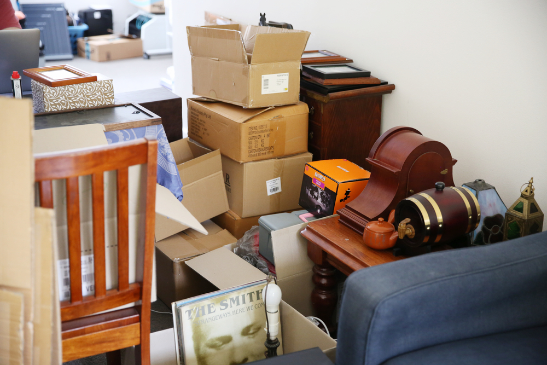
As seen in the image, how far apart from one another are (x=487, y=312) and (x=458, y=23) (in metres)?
1.12

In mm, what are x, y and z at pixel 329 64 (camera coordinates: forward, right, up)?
(2184, 260, 548)

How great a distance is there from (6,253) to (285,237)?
1020 mm

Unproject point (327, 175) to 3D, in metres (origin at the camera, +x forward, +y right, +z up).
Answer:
(1.78, 0.20, 0.03)

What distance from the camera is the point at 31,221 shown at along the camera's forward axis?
84 cm

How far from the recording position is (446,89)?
187 centimetres

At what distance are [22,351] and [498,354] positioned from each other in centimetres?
102

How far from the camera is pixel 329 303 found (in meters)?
1.70

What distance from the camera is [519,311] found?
1195 mm

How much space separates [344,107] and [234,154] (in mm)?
525

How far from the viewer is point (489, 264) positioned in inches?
45.3

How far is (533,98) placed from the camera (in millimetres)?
1586

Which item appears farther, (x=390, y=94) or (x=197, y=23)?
(x=197, y=23)

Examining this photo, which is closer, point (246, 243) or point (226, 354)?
point (226, 354)

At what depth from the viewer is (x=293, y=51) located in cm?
196

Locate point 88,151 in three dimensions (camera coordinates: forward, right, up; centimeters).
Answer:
(89, -35, 6)

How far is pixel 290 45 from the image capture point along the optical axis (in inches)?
76.4

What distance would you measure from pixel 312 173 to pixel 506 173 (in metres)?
0.71

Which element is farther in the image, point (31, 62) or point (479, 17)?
point (31, 62)

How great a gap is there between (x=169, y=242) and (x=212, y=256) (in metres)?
0.26

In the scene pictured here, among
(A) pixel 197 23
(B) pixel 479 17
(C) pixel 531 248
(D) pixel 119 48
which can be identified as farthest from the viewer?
(D) pixel 119 48

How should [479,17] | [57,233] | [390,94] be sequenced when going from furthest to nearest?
[390,94] → [479,17] → [57,233]

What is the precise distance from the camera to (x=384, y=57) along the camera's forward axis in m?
2.12
